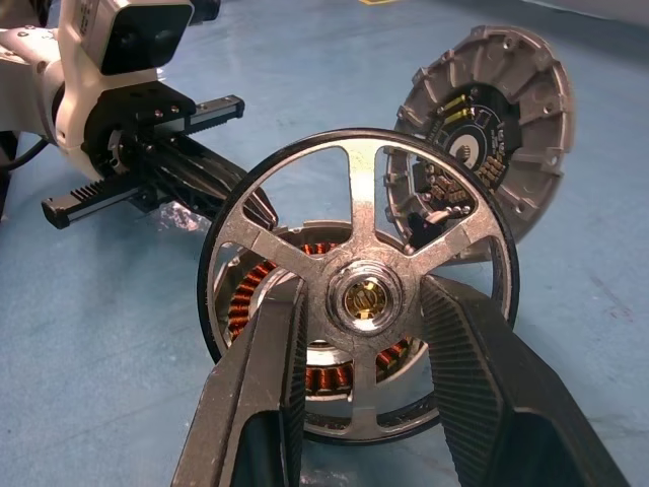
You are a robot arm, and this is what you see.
the spoked rotor seen at column 275, row 245 distance from pixel column 211, row 409 ... 4.6 cm
pixel column 211, row 409 z distance from camera ... 6.0 cm
farther target (pixel column 72, row 403, the spoked rotor seen at column 275, row 245) ... pixel column 72, row 403
measured depth of pixel column 147, row 52 ... 18.5 cm
pixel column 68, row 222 ↔ pixel column 72, row 403 distance ... 8.0 cm
pixel column 68, row 222 observed depth ... 18.4 cm
pixel column 261, row 73 depth from viewpoint ... 43.2 cm
